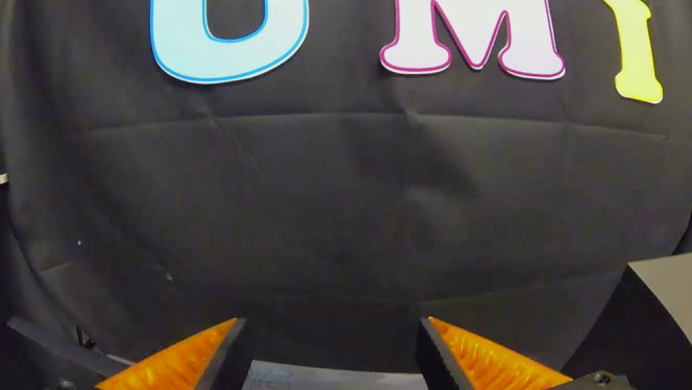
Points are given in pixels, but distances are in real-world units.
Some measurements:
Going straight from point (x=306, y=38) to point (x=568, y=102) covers 49 cm.
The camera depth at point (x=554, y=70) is 50 cm.
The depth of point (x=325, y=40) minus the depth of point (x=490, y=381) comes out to 39 cm.
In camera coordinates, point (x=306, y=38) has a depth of 49 cm.
